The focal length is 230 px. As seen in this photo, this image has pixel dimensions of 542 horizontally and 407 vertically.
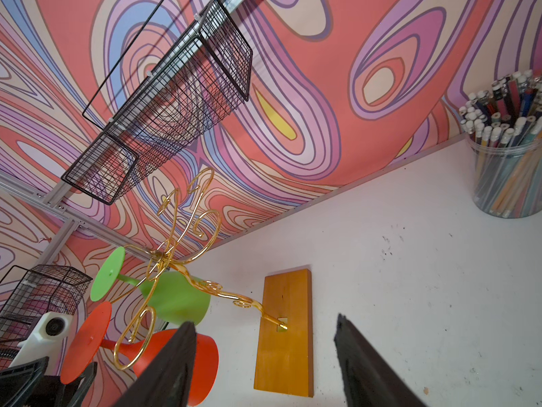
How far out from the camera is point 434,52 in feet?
1.346

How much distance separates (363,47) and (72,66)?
57.3cm

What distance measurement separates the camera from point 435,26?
0.384 meters

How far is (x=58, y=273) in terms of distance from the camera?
0.661m

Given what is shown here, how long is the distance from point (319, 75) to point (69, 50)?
49.4cm

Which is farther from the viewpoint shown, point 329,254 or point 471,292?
point 329,254

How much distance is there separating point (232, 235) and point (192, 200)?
0.193m

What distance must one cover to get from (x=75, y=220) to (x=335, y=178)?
85.2 centimetres

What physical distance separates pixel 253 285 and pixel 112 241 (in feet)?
1.937

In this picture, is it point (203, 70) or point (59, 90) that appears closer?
point (203, 70)

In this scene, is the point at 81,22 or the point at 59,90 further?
the point at 59,90

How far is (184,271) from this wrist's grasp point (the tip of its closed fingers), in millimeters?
259

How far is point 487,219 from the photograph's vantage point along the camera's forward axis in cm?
38.7

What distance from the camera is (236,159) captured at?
59.3cm

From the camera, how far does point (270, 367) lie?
44.6 cm

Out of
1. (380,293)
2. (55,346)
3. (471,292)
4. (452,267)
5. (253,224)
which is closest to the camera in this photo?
(55,346)

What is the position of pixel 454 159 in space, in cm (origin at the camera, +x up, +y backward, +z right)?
(8.3, -47.2, 36.7)

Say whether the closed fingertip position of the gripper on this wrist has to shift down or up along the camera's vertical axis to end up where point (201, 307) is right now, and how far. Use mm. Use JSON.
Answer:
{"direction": "down", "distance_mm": 122}

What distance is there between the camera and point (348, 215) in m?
0.550

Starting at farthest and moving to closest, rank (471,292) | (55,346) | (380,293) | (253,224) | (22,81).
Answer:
(253,224)
(22,81)
(380,293)
(471,292)
(55,346)

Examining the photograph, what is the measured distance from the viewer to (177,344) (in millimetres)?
77

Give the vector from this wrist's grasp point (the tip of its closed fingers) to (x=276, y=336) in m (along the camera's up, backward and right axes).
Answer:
(-0.207, -0.376, 0.016)

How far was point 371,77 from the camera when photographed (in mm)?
443

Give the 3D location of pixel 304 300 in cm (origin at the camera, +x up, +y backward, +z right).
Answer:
(-18.9, -47.7, 6.8)

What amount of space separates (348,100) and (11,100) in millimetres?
760

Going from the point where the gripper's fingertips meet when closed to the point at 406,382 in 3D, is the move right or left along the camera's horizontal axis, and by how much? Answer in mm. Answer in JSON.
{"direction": "right", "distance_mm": 201}

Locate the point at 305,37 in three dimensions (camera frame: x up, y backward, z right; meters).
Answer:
(0.274, -0.402, 0.059)
